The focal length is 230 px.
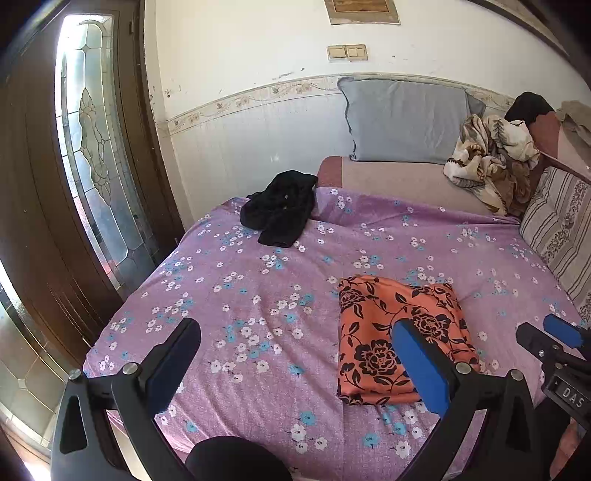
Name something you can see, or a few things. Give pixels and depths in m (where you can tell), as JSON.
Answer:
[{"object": "black garment", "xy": [283, 211], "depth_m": 0.743}, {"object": "glass door", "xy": [92, 155]}]

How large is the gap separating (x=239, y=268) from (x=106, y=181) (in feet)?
2.521

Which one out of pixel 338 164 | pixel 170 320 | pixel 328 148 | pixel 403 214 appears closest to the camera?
pixel 170 320

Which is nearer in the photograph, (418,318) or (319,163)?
(418,318)

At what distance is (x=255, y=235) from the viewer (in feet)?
2.510

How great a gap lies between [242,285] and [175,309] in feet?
0.609

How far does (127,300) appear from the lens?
0.547m

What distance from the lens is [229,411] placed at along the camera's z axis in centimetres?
27.8

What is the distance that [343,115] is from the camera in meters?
0.834

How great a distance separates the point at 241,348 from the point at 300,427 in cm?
18.5

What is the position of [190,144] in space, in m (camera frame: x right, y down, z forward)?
(-0.566, -0.597, 1.041)

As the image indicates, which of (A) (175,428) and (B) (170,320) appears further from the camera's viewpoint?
(B) (170,320)

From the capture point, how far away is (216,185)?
1155mm

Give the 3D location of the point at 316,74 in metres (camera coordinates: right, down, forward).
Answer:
(0.096, -0.783, 0.754)

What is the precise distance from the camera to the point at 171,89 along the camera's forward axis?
86.5 cm

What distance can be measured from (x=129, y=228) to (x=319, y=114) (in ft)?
3.340

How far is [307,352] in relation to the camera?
36.7 cm

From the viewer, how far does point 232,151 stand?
3.367 ft
